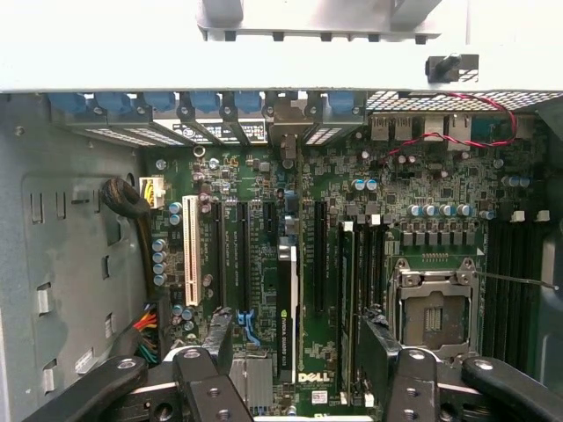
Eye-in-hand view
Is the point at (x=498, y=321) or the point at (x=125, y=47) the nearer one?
The point at (x=125, y=47)
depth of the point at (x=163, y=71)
Roughly 12.2 cm
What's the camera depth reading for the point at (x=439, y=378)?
Roughly 9.0 cm
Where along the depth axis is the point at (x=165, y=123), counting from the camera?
Roughly 17.3 cm
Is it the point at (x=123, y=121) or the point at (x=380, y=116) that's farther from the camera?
The point at (x=380, y=116)
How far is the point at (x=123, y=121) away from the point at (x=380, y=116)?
Roughly 17.2 cm
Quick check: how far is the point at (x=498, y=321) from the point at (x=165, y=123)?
Roughly 29.9 cm
